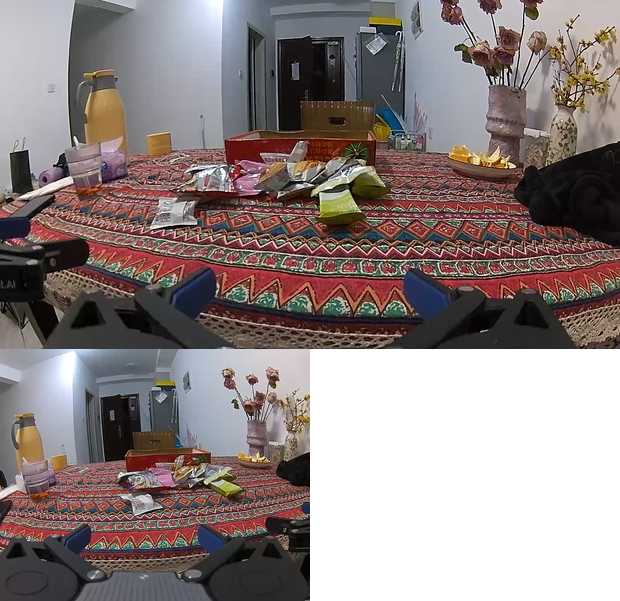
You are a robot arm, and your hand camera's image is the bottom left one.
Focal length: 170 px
**Question:** How far apart, point to point, are the patterned tablecloth located at (123, 515) and the point at (11, 505)? Measure in cm.
**Answer:** 34.9

**Question:** Estimate depth: the patterned tablecloth located at (123, 515). Measure in cm.
**Answer:** 31.5

**Question:** What's the front-to-back distance from the white packet located at (144, 503) to the yellow jug located at (29, 439), relative to the camera? Measure in cm.
**Answer:** 22.3

